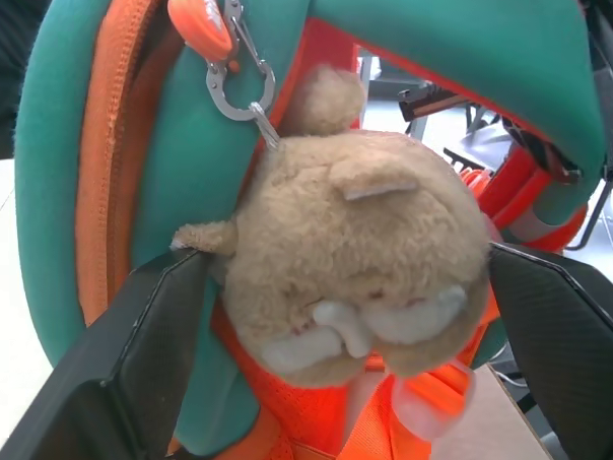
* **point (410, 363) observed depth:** 0.10m
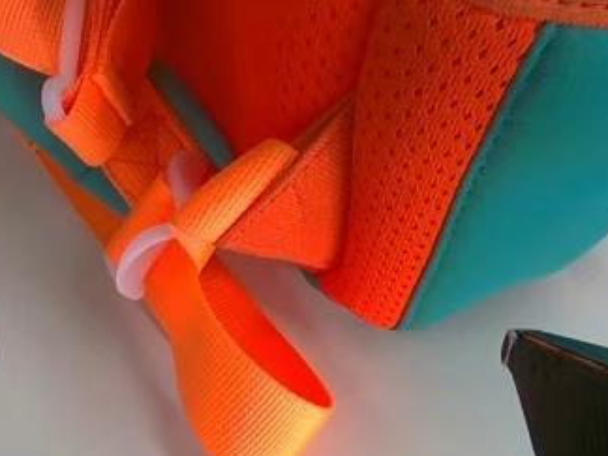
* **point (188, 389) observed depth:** 0.14m
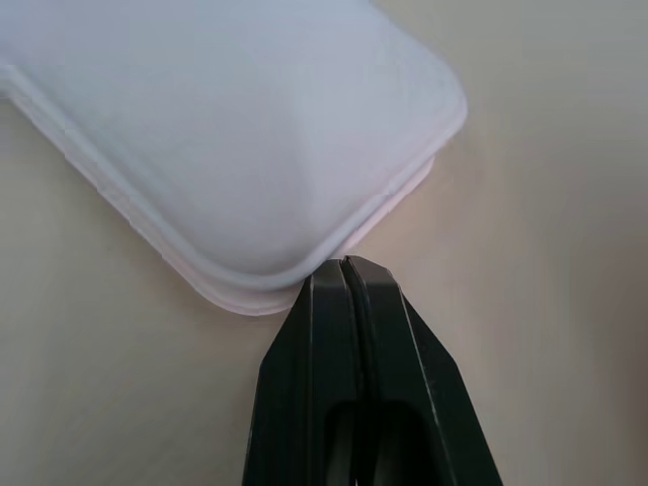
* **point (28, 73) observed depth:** 0.09m
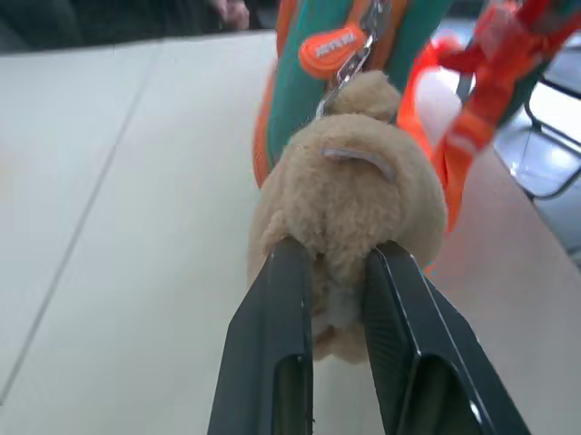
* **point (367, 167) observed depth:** 0.08m
